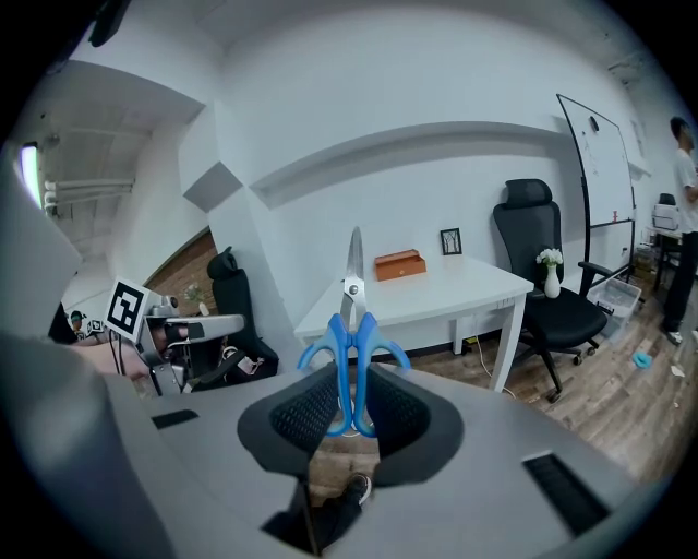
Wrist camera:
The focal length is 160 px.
As far as I can tell, pixel (280, 206) is 45.4 inches from the camera.
Seen from the camera, the table seen at (458, 294) lies at a depth of 21.9 inches.
The Euclidean distance from the table seen at (458, 294) to pixel (280, 206) measures 50.1 inches.
From where the picture was taken, pixel (398, 337) is about 53.7 inches away.
The distance from the camera to pixel (412, 133) exceeds that to pixel (237, 325) by 25.3 inches.
The 3D distance between pixel (459, 355) and pixel (398, 337) comes to 23.1 inches.
The depth of pixel (459, 355) is 48.4 inches.
